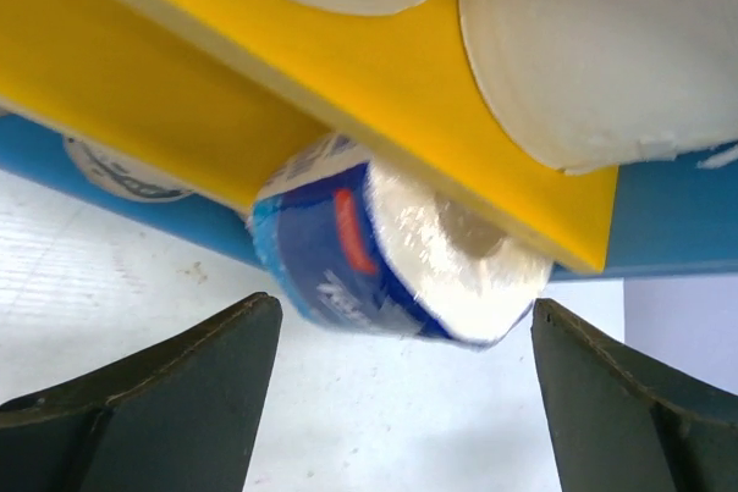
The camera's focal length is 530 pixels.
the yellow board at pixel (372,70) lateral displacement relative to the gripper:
1.0 centimetres left
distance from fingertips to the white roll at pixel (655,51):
9.9 centimetres
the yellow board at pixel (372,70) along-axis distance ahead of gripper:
6.0 centimetres
